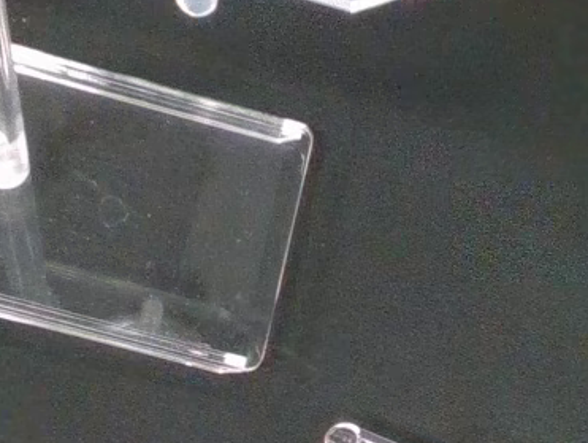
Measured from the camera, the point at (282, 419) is 31.1 cm away.
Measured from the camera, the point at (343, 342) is 32.7 cm away.
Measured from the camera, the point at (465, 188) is 36.2 cm away.
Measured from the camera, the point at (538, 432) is 32.5 cm away.
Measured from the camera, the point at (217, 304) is 32.3 cm away.
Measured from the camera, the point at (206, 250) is 33.1 cm away.
